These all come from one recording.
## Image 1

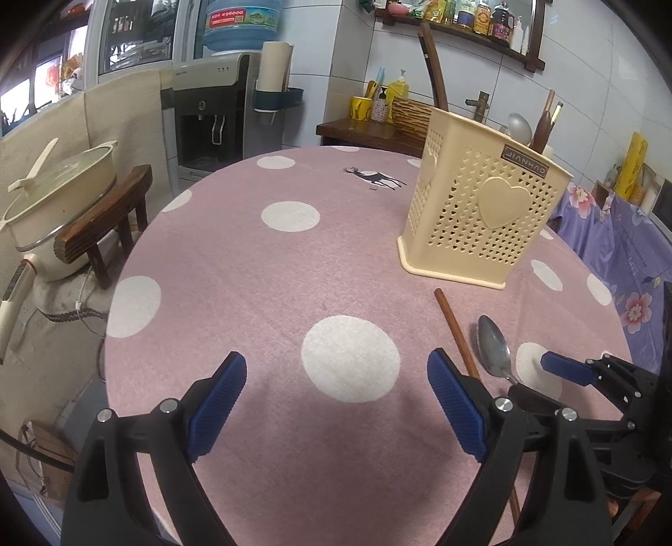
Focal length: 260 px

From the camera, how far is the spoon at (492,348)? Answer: 0.175 m.
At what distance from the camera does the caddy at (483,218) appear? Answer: 0.195 m.
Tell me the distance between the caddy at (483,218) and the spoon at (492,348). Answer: 0.111 m.
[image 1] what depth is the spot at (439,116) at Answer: 0.166 m.
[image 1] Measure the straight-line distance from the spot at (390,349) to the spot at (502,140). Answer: 0.183 m.
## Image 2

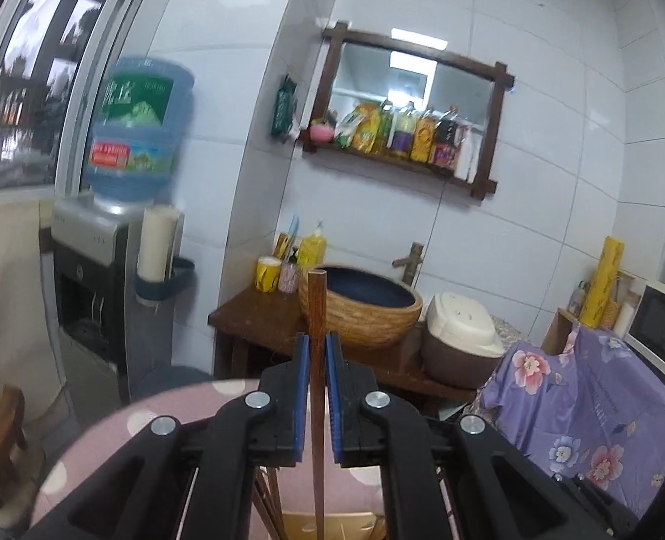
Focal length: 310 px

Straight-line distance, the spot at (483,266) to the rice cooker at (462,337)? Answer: 0.540 m.
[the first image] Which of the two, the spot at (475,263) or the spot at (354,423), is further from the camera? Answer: The spot at (475,263).
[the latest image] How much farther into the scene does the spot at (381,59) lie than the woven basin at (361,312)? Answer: 0.212 m.
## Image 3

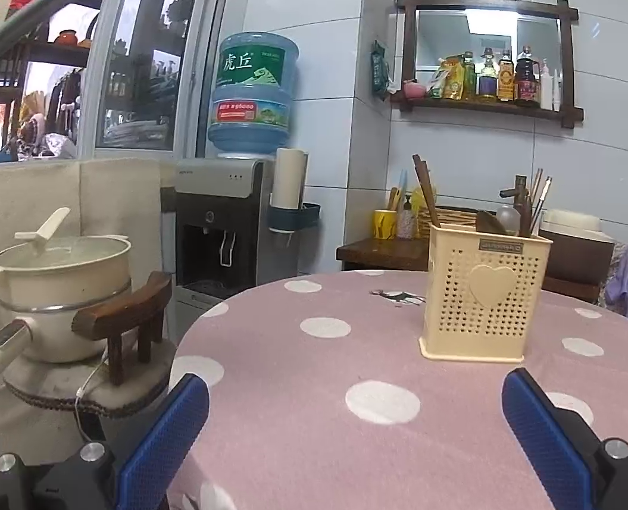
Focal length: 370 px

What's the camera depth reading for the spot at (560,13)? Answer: 0.970 m.
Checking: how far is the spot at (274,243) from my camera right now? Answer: 1.076 m.
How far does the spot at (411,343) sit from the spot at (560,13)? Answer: 1.478 m.
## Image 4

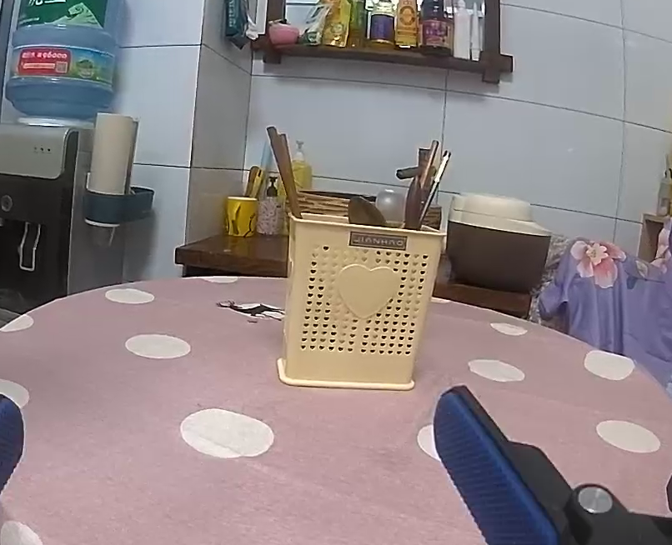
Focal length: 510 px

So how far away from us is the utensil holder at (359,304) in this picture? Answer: 0.464 m.
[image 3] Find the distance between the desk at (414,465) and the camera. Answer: 0.228 m.
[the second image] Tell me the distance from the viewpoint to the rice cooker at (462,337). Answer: 0.687 m.
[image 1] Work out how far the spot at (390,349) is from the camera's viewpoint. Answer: 0.183 m.
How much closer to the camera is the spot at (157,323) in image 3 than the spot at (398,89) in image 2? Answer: 0.374 m.
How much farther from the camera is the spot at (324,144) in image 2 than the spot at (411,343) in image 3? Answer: 0.579 m.
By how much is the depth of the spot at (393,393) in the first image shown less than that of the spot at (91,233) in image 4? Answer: 0.851 m.
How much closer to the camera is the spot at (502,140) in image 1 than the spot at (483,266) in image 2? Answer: 0.970 m.
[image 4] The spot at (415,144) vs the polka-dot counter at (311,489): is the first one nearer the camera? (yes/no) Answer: No.
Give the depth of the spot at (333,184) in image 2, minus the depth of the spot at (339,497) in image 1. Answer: 1.030 m.
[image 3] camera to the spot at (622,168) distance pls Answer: 1.010 m.
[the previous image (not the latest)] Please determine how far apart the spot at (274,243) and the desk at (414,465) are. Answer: 0.889 m.
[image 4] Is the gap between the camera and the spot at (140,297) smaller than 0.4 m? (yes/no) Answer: No.
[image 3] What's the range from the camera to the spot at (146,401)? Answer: 0.507 m.
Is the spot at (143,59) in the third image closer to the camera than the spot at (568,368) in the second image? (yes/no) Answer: No.
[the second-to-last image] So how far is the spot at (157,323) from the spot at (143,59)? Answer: 0.918 m.
